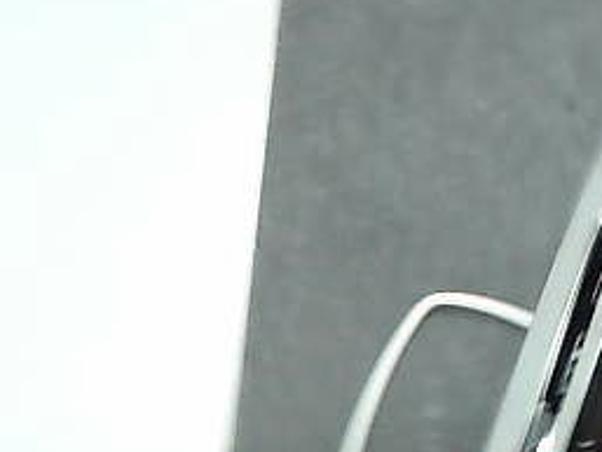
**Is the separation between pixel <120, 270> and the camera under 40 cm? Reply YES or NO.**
NO

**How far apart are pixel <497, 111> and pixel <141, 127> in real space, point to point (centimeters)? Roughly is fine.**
26 cm

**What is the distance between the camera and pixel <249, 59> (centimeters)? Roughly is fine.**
82 cm

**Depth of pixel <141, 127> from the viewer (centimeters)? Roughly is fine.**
78 cm

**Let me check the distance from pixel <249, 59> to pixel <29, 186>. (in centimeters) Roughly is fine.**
19 cm

